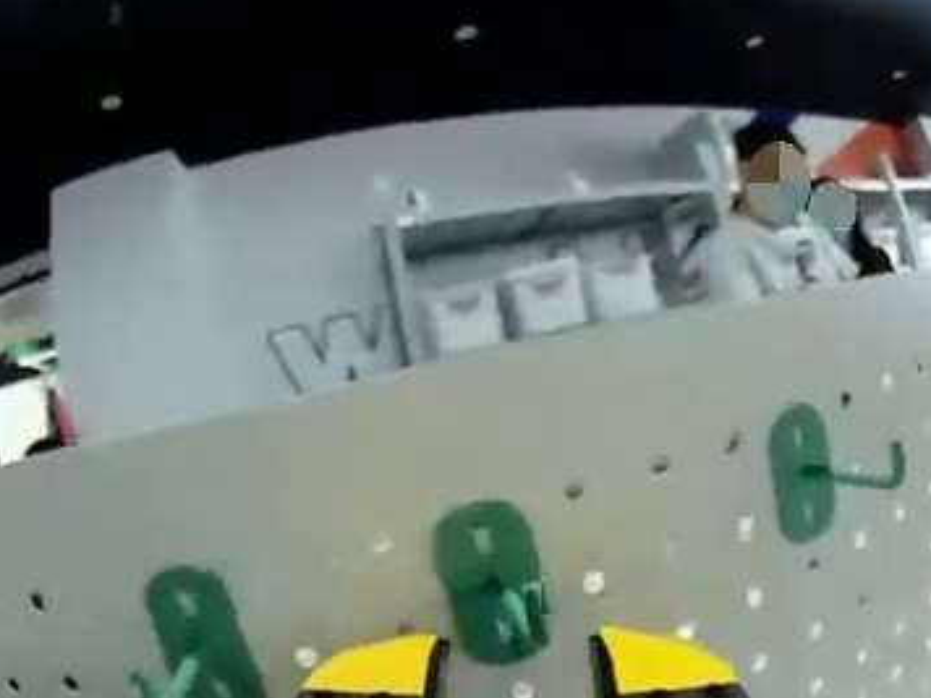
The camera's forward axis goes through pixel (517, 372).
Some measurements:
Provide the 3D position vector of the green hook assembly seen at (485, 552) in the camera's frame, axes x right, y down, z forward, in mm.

(-6, 44, 133)

